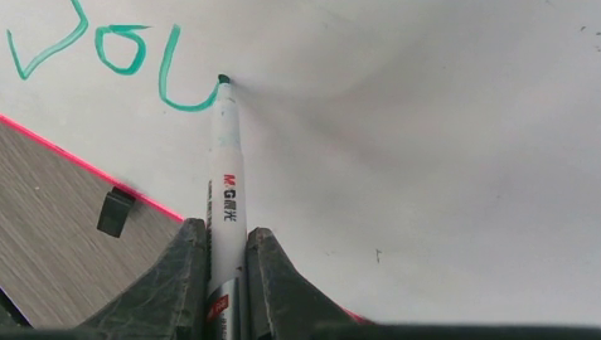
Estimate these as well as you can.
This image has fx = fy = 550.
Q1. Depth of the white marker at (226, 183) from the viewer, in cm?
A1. 14.2 cm

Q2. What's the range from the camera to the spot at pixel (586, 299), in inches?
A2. 7.9 in

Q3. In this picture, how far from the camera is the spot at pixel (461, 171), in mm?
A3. 171 mm

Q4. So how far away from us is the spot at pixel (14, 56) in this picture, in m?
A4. 0.209 m

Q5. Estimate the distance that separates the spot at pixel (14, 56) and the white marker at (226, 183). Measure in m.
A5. 0.127 m

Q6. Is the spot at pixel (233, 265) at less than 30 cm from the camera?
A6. yep

